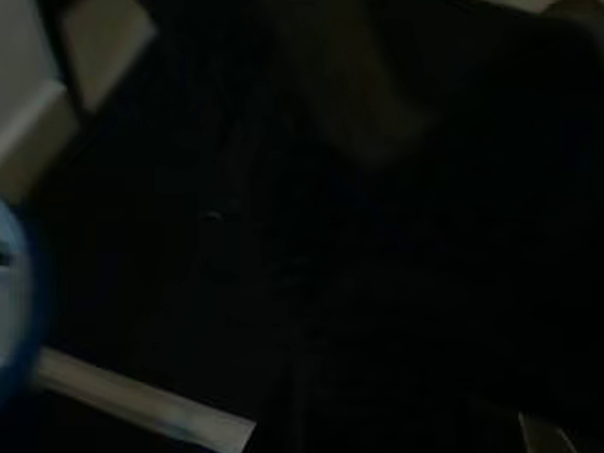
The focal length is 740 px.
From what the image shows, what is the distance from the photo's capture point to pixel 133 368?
3.018ft

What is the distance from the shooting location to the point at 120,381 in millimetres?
910

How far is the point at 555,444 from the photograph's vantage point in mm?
77

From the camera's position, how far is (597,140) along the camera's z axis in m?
0.059

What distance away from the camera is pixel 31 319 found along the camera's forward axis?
64.6 cm

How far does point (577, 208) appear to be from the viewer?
0.201 feet

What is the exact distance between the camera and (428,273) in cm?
6.8

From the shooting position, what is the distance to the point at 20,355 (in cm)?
62.3
